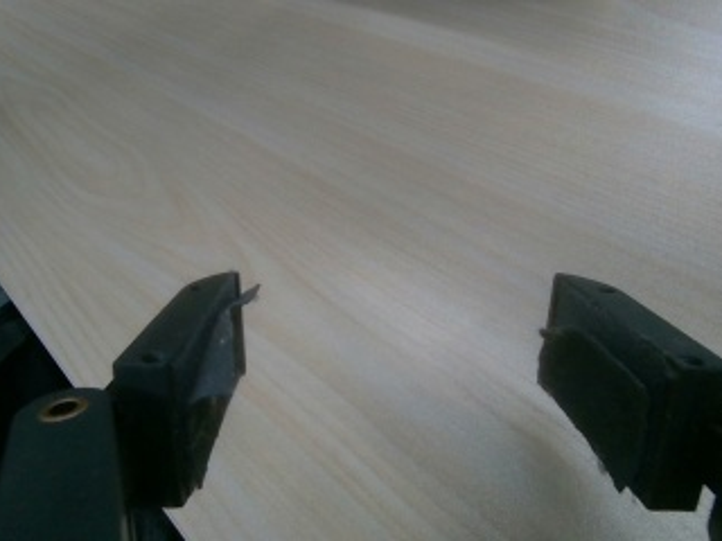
Estimate depth: pixel (100, 113).
Answer:
23.9 centimetres
How much distance separates the camera from pixel (623, 418)?
Answer:
7.3 centimetres
Which is closer: pixel (84, 41), pixel (319, 454)?
Answer:
pixel (319, 454)
Does the camera see pixel (152, 255) from a shorter distance than pixel (219, 456)?
Answer:
no
Distance of pixel (623, 418) relative to pixel (319, 454)?
Answer:
7.9 centimetres
What's the as-the-crow-flies distance from pixel (84, 41) to pixel (100, 113)?
Answer:
8.4 centimetres
What depth would a depth sensor at the camera report for pixel (628, 436)?
Answer:
7.3 centimetres
